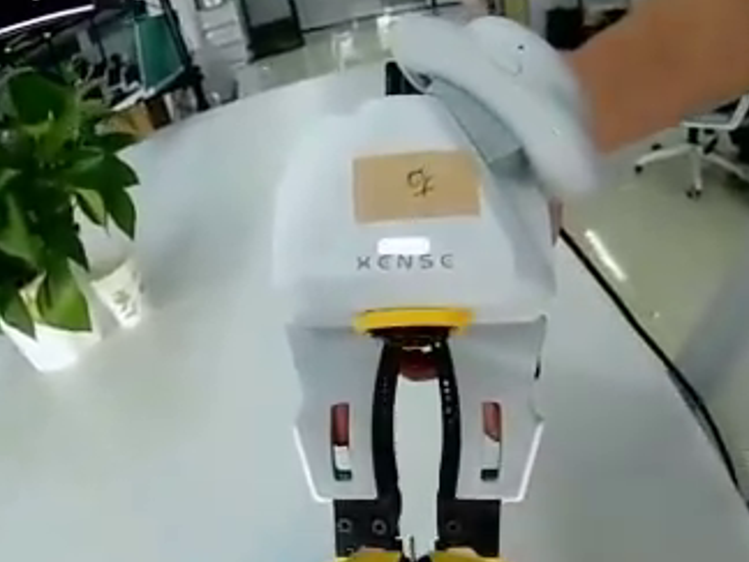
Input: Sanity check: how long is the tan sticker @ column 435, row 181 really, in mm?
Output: Maybe 26 mm.
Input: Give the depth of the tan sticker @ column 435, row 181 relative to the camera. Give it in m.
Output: Approximately 0.098 m.
